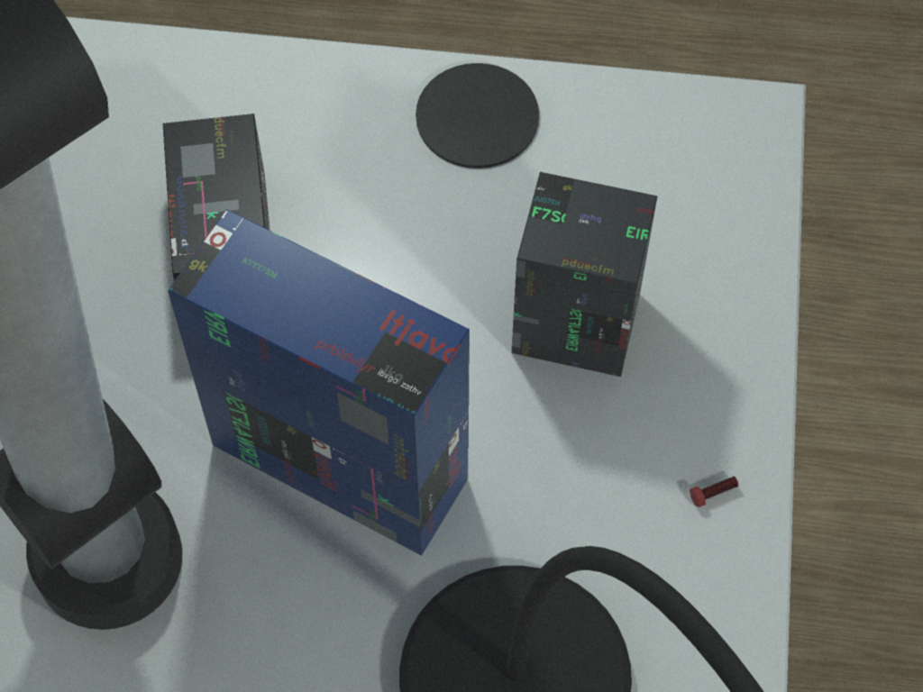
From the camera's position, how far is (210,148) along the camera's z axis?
1251mm

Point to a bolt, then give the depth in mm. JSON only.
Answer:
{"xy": [712, 490], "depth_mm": 1208}

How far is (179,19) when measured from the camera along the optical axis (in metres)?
2.319

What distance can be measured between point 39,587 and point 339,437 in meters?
0.224

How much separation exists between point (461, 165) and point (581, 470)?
0.254 metres

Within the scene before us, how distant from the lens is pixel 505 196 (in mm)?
1323

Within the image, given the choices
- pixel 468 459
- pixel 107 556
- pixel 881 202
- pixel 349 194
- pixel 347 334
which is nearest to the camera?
pixel 347 334

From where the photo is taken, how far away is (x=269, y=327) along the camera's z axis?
1.030 m

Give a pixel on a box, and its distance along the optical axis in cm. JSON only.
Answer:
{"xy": [580, 273], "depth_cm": 114.5}

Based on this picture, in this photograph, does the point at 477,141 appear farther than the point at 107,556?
Yes

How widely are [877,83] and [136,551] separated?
1.412m

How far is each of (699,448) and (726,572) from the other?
8.9 centimetres

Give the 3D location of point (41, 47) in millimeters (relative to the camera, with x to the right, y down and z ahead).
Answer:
(-136, -97, 592)

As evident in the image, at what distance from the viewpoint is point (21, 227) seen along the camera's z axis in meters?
0.673

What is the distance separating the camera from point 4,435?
0.917m

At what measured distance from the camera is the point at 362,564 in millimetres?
1194

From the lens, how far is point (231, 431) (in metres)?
1.187

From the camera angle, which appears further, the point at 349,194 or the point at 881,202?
the point at 881,202

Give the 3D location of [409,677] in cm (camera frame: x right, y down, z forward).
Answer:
(-3.2, 20.6, 114.0)
